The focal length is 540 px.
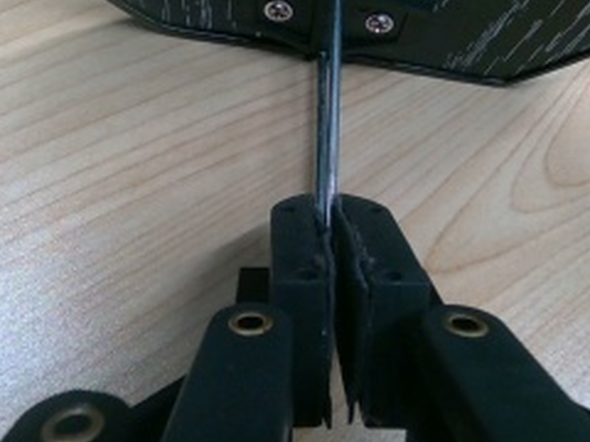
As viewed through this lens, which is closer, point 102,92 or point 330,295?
point 330,295

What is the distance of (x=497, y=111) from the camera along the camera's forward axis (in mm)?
147

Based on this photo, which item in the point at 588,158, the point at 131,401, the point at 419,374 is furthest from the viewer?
the point at 588,158

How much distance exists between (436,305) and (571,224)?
7.5cm

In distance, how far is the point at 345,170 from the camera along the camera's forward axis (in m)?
0.13

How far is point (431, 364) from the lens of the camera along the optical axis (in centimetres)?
6.5

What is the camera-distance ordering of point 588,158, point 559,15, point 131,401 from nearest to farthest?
point 131,401 < point 559,15 < point 588,158

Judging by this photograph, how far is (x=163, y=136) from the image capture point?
0.13m

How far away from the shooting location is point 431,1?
0.10m

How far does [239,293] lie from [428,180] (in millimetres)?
65

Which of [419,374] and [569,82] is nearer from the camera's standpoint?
[419,374]

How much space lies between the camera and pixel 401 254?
80mm

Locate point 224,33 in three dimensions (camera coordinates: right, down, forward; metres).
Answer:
(-0.019, -0.049, 0.138)

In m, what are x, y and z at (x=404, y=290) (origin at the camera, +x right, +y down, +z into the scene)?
(0.015, 0.009, 0.073)

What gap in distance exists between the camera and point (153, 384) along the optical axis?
97 millimetres

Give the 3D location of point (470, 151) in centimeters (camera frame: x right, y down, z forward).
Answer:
(4.5, -1.8, 13.8)

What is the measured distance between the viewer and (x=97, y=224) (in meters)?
0.11

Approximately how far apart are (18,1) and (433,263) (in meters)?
0.13

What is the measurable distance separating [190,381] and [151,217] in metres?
0.06

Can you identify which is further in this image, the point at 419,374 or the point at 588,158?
the point at 588,158

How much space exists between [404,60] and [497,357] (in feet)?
0.32

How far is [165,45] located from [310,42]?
0.04 metres

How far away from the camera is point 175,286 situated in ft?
0.35
